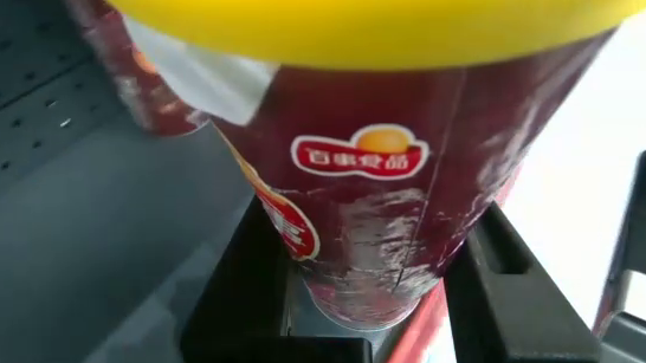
camera-to-spot at x=79, y=85 distance (m)	0.299
extra camera distance the spot at x=85, y=127 compared to the spot at x=329, y=255 (m)	0.235
camera distance the spot at x=146, y=187 minus the spot at x=131, y=304 (m)	0.046
measured depth of the spot at x=183, y=213 (m)	0.280
distance camera to the spot at x=57, y=358 (m)	0.224
